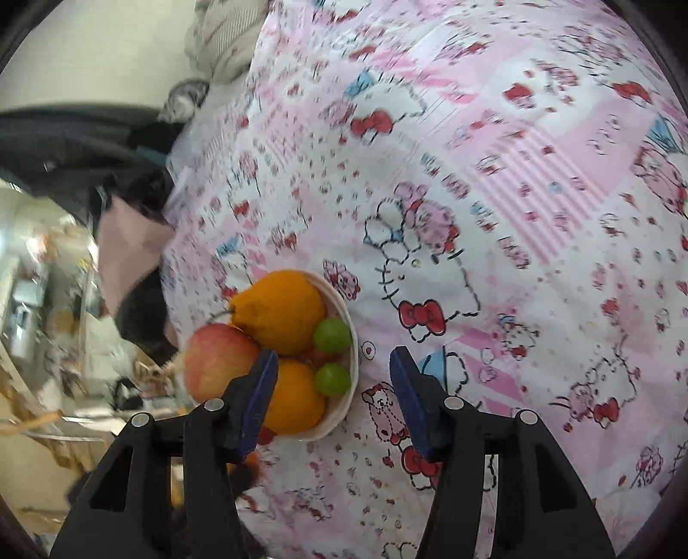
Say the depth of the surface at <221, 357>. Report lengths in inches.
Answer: 7.7 in
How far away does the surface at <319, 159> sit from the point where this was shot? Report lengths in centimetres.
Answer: 31.5 cm
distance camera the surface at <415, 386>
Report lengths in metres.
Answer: 0.091 m
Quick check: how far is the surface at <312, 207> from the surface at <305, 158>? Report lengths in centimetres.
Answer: 8.4 cm
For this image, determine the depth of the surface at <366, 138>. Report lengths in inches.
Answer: 10.3 in
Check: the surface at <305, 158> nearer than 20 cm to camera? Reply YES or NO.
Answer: NO
